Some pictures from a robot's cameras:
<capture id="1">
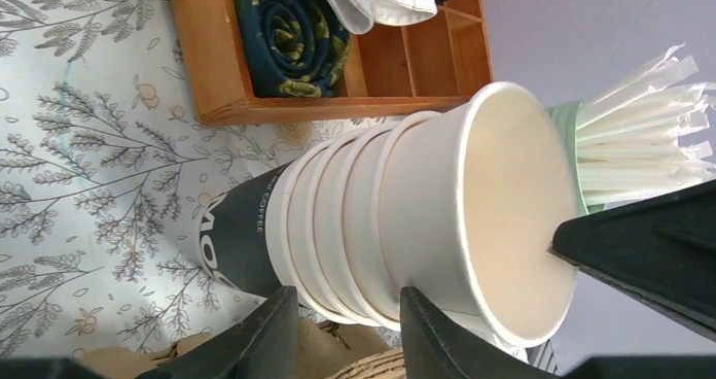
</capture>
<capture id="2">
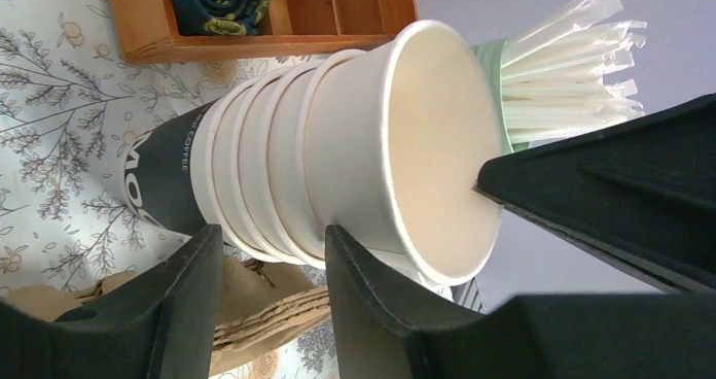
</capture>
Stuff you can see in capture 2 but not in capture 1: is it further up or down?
down

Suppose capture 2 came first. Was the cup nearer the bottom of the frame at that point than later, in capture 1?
no

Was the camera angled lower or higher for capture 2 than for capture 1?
lower

